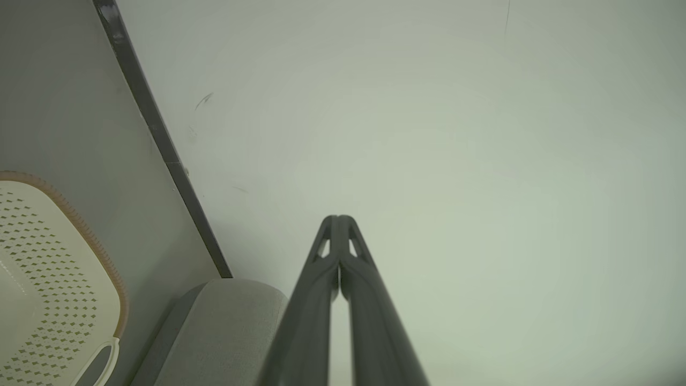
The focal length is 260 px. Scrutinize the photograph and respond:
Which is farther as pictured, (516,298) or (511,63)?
(516,298)

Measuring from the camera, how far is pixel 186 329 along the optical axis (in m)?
0.627

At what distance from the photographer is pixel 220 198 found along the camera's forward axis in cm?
83.0

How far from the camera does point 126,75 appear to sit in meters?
0.623

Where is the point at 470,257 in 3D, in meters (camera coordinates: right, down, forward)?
(0.463, 0.196, 0.954)

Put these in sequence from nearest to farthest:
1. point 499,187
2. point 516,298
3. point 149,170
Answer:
point 149,170, point 499,187, point 516,298

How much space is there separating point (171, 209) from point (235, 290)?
32.7cm

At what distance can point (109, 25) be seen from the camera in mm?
562

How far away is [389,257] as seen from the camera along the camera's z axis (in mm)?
961

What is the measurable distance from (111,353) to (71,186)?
0.346 m

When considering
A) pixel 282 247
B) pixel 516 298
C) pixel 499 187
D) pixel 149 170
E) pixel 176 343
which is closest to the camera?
pixel 176 343

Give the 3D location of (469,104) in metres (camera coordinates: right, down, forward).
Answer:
(0.326, -0.262, 0.676)

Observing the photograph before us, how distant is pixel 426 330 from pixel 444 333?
91 mm

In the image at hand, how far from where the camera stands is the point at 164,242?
2.504 ft

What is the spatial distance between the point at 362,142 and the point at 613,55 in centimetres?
65.5

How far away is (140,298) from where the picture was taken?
0.663 metres

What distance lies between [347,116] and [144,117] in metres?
0.548

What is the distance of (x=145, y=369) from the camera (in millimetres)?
558

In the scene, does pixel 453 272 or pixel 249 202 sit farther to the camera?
pixel 453 272

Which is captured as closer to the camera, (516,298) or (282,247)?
(282,247)

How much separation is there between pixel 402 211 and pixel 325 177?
276 millimetres

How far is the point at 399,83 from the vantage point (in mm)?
659

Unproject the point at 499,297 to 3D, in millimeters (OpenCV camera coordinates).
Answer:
(652, 393, 1079)
